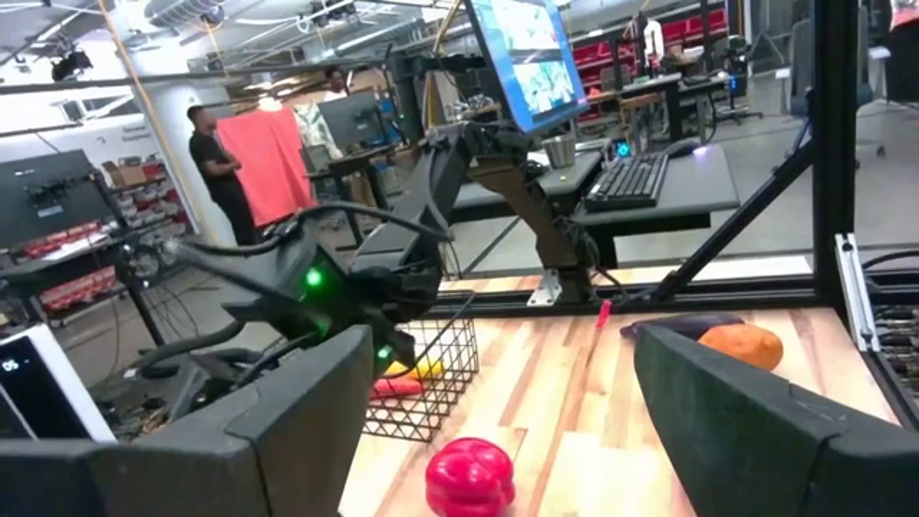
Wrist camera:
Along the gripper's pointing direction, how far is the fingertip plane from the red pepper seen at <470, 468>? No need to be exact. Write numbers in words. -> Ten inches
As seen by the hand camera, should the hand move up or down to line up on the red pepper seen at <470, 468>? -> Down
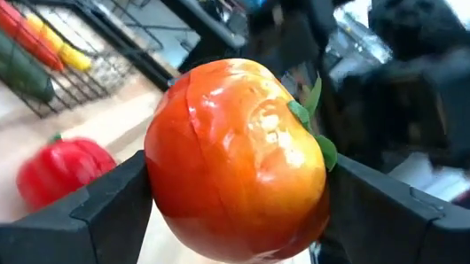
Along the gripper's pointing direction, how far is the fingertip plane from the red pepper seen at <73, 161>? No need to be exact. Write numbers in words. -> Five inches
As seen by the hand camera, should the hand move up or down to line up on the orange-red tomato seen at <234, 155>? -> Up
